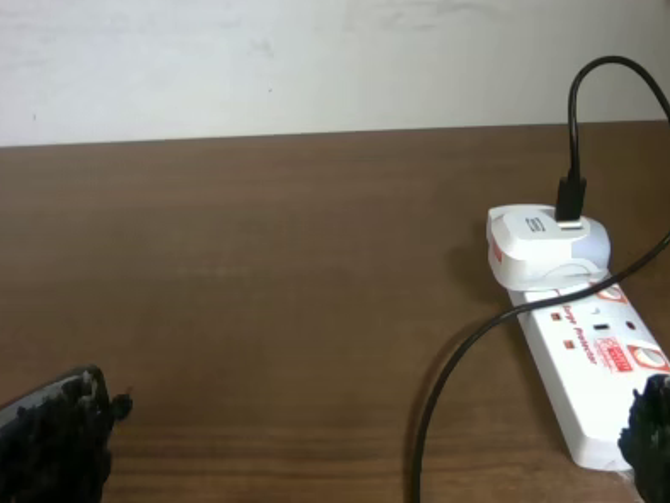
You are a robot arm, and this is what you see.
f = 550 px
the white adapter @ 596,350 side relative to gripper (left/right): Right.
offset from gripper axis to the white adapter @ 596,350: 116 mm right and 127 mm down.
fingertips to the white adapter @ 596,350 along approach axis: 163 mm.
